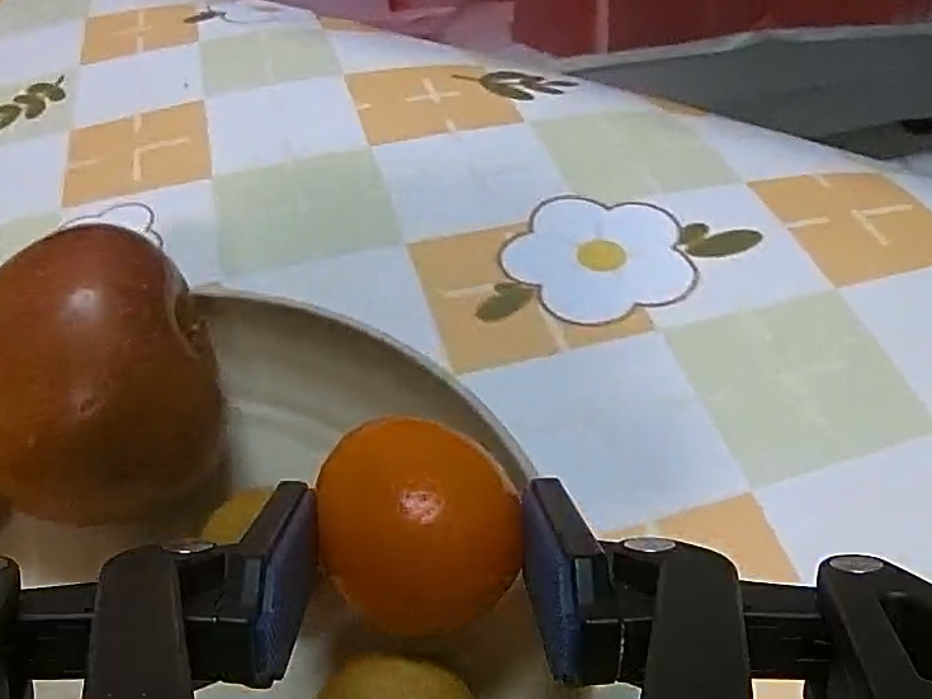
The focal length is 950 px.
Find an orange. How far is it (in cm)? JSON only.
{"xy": [416, 514], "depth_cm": 13.6}
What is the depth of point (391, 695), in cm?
14.6
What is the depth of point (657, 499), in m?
0.20
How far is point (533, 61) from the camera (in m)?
0.89
